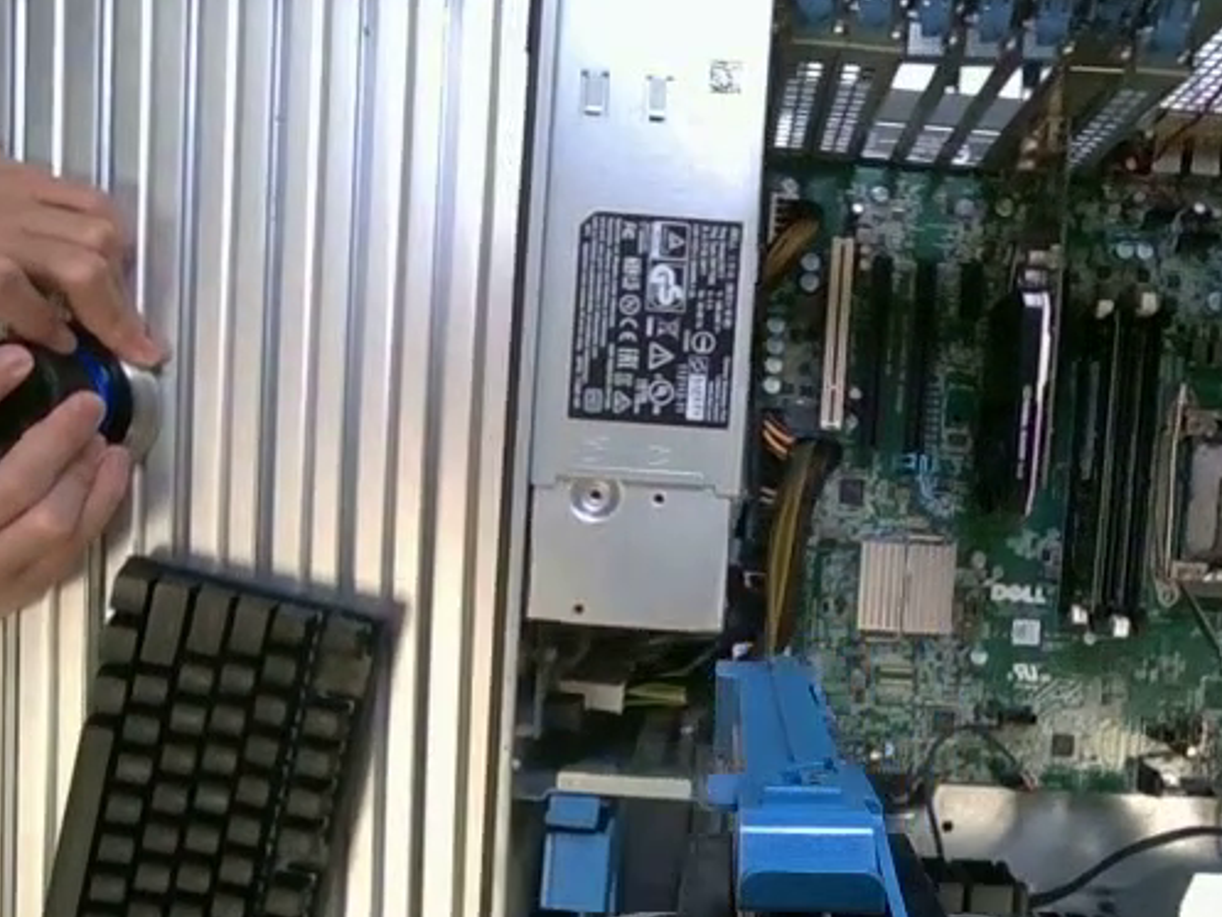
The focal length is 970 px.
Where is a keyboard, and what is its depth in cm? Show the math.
Position in the image: (190, 856)
Edge pixels: (59, 848), (316, 907)
Apparent size = sqrt((316 - 59)**2 + (907 - 848)**2) = 264 px
Physical size ~ 12.0 cm
Depth = focal length * physical size / apparent size = 970 * 12.0 / 264 = 44.1 cm
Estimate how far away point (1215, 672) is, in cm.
46.6
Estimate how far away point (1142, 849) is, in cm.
47.5
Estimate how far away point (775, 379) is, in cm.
44.4
